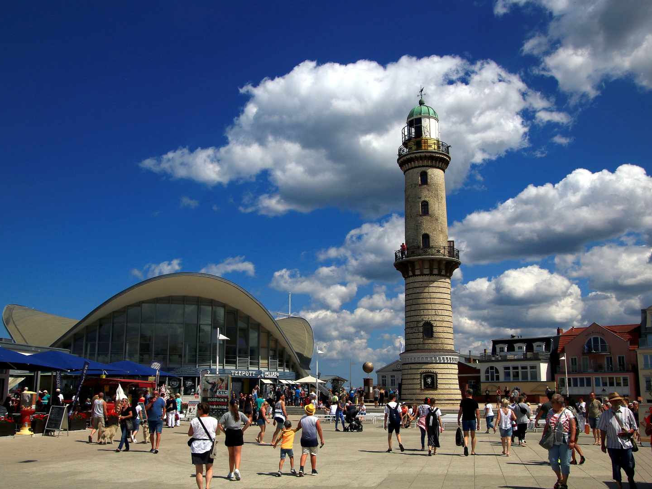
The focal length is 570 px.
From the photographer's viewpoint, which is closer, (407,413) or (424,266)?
(407,413)

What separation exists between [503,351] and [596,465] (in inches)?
2147

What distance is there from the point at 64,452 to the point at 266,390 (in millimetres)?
29886

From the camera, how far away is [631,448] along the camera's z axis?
8834 mm

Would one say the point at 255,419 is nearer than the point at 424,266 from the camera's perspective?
Yes

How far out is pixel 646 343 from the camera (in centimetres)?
5038

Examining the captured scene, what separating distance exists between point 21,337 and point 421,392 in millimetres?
29510

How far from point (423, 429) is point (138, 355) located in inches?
1198

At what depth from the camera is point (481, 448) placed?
16.2 meters

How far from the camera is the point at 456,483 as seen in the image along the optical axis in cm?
982

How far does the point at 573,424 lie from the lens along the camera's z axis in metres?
9.32

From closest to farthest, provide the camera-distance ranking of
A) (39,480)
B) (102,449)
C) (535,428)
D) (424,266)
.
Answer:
1. (39,480)
2. (102,449)
3. (535,428)
4. (424,266)

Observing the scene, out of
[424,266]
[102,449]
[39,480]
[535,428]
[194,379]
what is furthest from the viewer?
[194,379]

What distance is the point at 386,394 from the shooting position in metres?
49.5

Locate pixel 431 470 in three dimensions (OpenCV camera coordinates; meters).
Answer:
(2.13, 4.55, 11.45)

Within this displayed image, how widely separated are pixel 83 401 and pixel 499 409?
74.2 ft

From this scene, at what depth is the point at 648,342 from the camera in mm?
50257

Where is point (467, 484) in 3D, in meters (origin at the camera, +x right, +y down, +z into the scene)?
(2.41, 4.09, 9.71)

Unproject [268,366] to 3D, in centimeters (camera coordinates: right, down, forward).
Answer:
(-459, 974, 4508)

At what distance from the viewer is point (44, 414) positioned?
63.7 ft

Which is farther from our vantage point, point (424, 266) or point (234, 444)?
point (424, 266)

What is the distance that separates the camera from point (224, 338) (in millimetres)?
33591

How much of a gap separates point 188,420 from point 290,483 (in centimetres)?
1864
